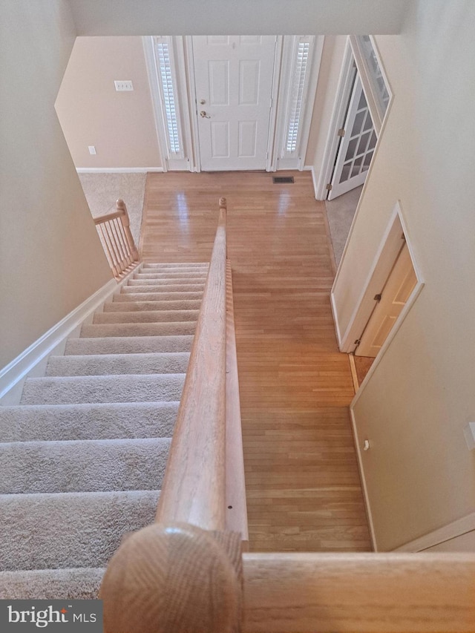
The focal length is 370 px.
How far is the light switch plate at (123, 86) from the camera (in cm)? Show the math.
Edges: (114, 86), (133, 86)
True size ≈ 22.5 cm
Apparent size = 133 − 114 = 19 px
Distance = focal length × true size / apparent size = 370 × 22.5 / 19 = 438.2 cm
